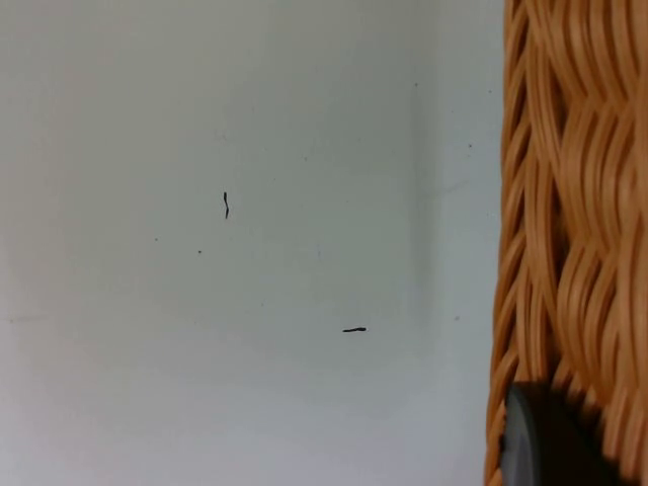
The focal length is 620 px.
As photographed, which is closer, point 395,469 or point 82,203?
point 82,203

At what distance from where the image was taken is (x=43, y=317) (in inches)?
11.45

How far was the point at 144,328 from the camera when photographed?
1.011ft

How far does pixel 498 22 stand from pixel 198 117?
0.613 ft

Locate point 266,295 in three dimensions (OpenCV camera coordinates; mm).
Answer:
(-33, 22, 330)

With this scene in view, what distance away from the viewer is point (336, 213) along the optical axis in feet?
1.12

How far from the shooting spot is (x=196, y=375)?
321 mm

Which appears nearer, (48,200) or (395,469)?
(48,200)

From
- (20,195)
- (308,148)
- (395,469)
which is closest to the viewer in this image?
(20,195)

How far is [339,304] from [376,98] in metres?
0.12

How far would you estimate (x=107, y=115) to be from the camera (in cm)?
29.2

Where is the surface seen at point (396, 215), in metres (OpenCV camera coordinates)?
(0.039, -0.022, 0.354)

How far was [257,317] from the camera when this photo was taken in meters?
0.33

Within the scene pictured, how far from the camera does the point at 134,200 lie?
0.30 m

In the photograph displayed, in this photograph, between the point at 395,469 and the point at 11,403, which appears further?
the point at 395,469

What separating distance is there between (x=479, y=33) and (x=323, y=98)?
0.11 metres

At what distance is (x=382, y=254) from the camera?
354 mm

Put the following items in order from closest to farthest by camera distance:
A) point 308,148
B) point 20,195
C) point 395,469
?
point 20,195
point 308,148
point 395,469

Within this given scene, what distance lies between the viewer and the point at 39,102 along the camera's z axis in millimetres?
281

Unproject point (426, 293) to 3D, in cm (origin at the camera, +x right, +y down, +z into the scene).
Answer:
(5.8, 2.3, 36.7)

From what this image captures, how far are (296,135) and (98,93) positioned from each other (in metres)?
0.10

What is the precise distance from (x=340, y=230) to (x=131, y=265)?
112 mm

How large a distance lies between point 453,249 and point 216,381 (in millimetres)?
157
